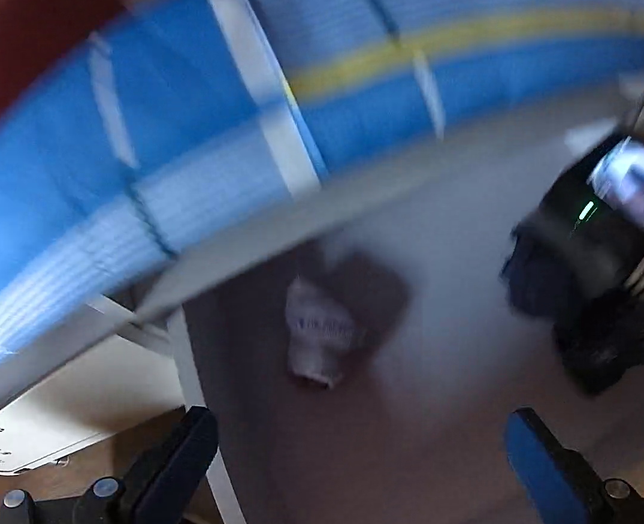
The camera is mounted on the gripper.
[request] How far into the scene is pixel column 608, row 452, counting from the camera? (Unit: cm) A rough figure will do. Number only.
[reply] 17
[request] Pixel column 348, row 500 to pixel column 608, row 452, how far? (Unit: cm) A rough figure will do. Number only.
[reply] 19
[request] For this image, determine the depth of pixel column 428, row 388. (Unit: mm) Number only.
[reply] 257
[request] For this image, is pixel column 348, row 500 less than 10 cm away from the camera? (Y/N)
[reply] N
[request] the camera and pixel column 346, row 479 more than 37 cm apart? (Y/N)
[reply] N
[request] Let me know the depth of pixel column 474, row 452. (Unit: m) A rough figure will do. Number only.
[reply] 0.22
